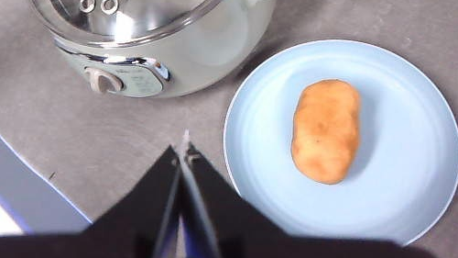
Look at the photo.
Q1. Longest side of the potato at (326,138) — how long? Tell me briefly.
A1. close to 90mm

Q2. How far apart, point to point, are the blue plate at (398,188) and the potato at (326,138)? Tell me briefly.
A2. Just about 84mm.

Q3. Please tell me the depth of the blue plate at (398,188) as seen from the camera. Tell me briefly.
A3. 362mm.

